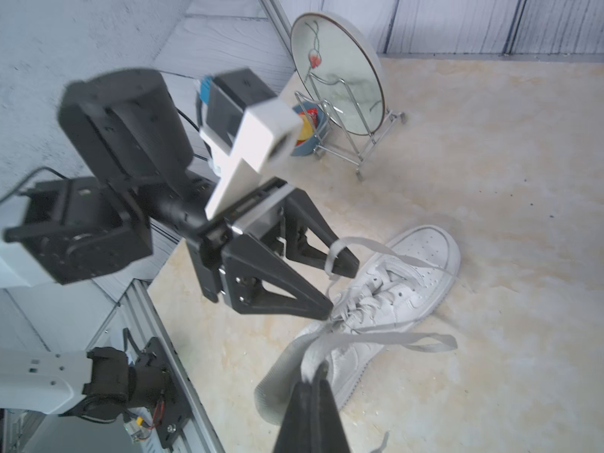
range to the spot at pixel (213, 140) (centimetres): 16.0
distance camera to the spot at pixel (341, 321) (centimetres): 25.5
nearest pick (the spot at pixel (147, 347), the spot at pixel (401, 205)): spot at pixel (401, 205)
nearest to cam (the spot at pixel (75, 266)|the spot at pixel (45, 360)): spot at pixel (75, 266)
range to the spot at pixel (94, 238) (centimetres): 20.7
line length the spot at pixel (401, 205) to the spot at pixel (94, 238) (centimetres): 35.8
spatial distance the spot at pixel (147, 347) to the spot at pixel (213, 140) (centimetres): 53.8
